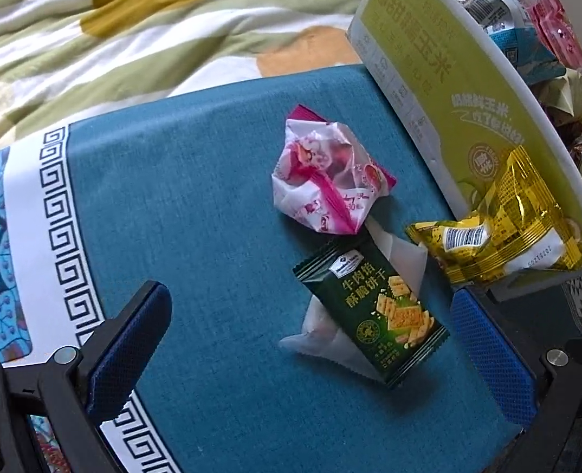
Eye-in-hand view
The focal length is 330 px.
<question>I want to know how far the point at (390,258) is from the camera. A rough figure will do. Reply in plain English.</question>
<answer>Somewhere near 8 inches.</answer>
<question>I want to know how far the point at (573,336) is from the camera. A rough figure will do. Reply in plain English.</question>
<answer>Somewhere near 10 inches.</answer>
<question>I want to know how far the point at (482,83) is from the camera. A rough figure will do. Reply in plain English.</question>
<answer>Somewhere near 7 inches.</answer>
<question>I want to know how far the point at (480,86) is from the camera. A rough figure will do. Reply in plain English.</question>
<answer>Somewhere near 7 inches.</answer>
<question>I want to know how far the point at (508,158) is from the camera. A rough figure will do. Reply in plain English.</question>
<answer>Somewhere near 6 inches.</answer>
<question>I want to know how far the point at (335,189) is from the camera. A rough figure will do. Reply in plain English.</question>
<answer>Somewhere near 7 inches.</answer>
